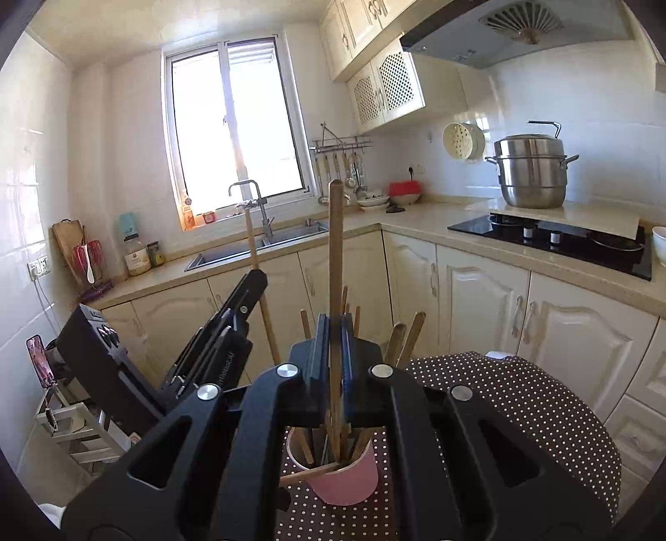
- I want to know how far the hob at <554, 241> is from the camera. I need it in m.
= 0.5
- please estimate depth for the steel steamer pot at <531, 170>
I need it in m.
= 0.6
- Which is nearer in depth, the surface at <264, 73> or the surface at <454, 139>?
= surface at <454, 139>
